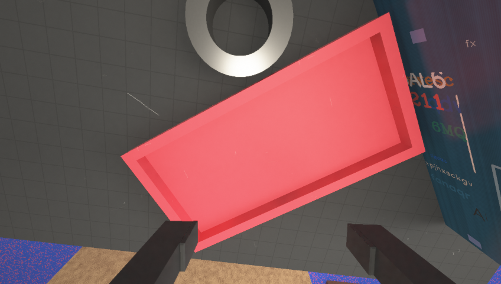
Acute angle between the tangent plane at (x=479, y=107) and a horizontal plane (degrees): 90
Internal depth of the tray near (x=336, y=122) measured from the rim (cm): 1.0
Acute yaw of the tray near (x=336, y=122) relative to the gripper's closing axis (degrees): 28
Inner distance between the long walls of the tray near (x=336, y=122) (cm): 7.0
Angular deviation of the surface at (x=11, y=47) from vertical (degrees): 90
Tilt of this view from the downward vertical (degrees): 18
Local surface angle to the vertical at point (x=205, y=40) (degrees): 90
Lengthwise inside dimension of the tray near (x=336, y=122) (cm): 15.1
